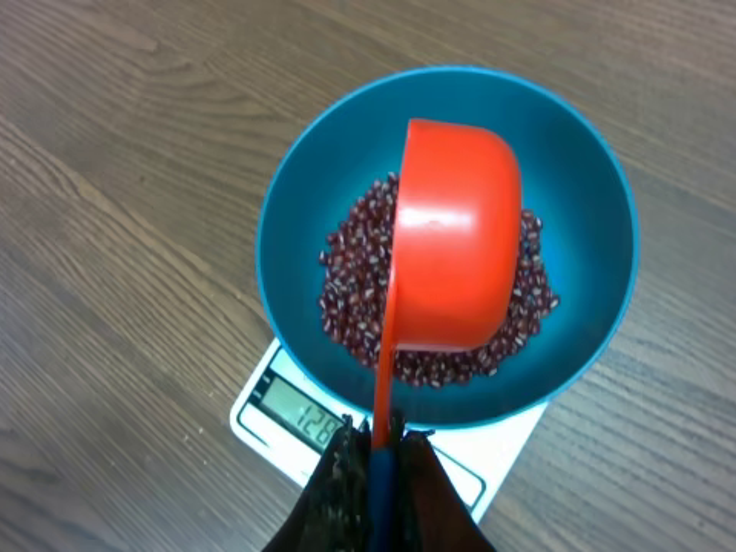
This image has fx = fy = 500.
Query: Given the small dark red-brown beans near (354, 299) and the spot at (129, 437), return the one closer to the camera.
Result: the small dark red-brown beans near (354, 299)
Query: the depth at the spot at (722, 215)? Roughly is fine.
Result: Its depth is about 0.29 meters.
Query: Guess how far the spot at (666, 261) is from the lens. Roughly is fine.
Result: 0.29 meters or so.
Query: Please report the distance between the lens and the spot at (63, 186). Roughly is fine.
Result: I'd estimate 0.39 meters.
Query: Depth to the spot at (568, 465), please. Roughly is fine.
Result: 0.27 meters, roughly.
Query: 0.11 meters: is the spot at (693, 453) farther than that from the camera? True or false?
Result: true
